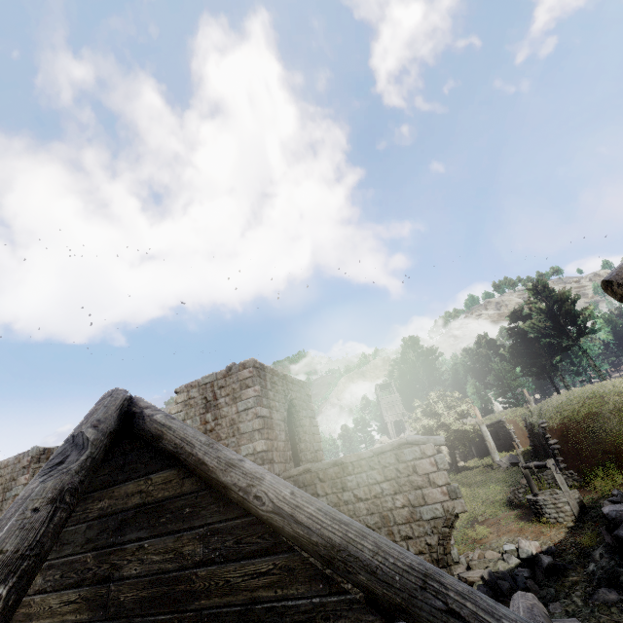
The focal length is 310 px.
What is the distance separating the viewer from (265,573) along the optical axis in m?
3.02

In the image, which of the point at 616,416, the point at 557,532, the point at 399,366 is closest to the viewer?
the point at 557,532

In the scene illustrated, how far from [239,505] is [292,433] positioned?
48.1 ft

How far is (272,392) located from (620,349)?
188ft

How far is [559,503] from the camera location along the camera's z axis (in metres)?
12.6

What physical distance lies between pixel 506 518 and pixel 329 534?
17061 mm

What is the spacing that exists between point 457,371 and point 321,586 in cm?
5940

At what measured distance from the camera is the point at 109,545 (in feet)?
13.1

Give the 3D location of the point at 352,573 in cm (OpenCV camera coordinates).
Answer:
(34, 218, 259)

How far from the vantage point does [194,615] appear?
3.20m

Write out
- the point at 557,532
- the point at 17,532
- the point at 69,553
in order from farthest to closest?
the point at 557,532 → the point at 69,553 → the point at 17,532

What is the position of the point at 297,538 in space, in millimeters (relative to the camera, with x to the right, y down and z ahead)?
(-130, 2101, 2879)

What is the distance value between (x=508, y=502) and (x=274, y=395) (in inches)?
535

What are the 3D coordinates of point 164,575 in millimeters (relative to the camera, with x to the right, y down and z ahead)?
(-1662, 2978, 3510)

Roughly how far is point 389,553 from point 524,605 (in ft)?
6.83

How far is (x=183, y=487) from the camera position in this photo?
3.79m

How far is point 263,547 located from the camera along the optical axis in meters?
3.11

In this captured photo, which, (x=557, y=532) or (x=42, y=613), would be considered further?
(x=557, y=532)

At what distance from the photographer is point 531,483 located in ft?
47.9

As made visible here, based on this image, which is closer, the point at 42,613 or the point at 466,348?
the point at 42,613

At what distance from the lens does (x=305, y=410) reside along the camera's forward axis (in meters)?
16.4

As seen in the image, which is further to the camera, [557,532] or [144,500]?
[557,532]

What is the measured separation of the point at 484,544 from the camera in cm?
1352
